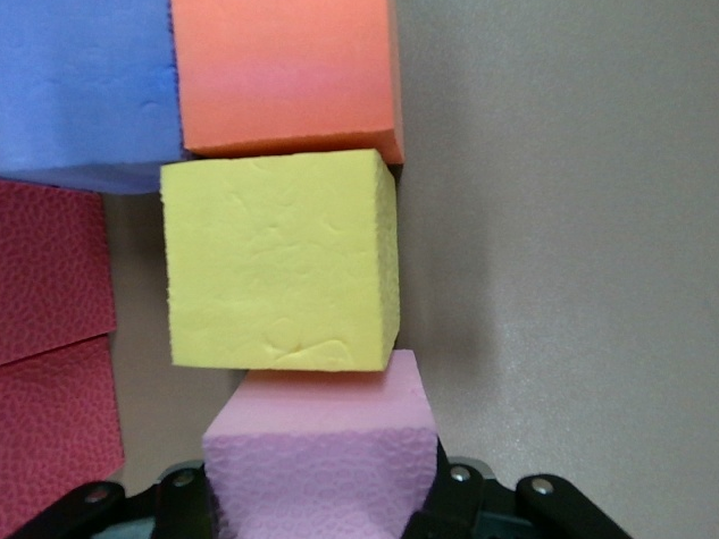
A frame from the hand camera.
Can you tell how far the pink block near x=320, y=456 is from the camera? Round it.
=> 11 centimeters
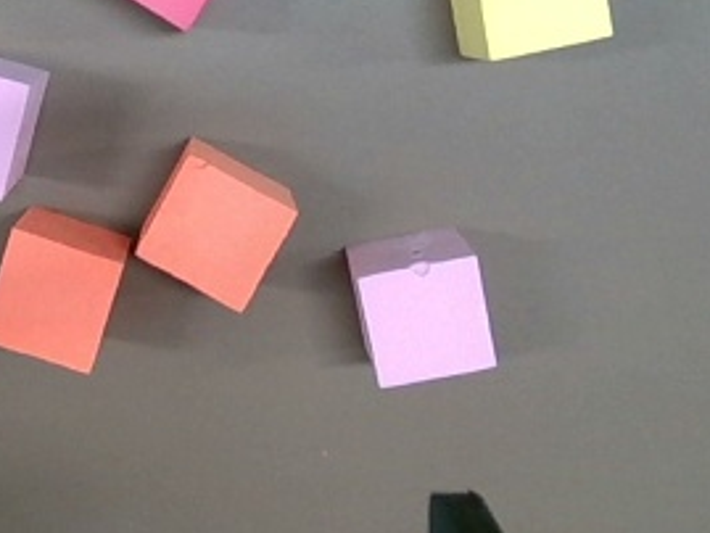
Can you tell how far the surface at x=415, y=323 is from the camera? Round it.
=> 53 centimeters
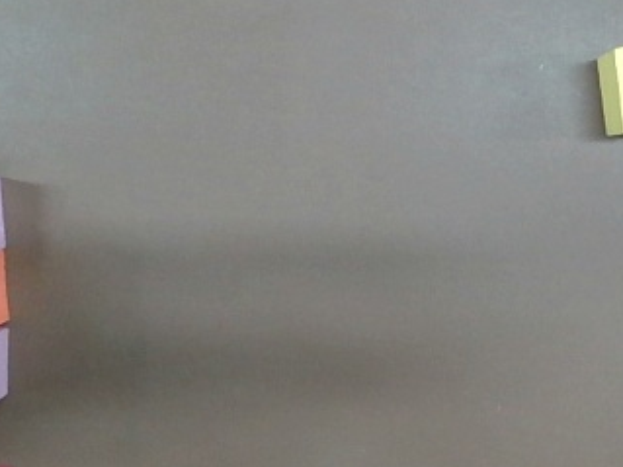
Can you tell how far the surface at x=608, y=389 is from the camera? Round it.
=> 58 centimeters
